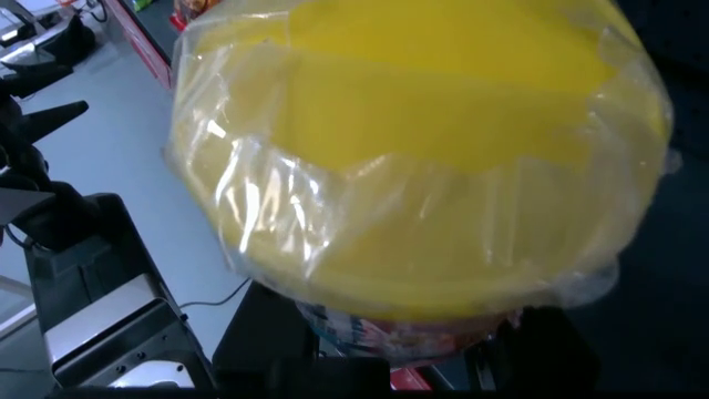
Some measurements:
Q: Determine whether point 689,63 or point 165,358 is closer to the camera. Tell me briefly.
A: Out of point 689,63 and point 165,358, closest to the camera is point 689,63.
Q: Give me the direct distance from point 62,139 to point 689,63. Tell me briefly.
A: The actual distance between point 62,139 and point 689,63 is close to 249.2 centimetres.
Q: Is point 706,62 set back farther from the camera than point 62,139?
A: No
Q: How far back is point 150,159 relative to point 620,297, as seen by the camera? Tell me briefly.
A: Relative to point 620,297, point 150,159 is further back by 147.0 centimetres.
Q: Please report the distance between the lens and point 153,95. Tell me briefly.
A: Seen from the camera, point 153,95 lies at a depth of 196.2 centimetres.
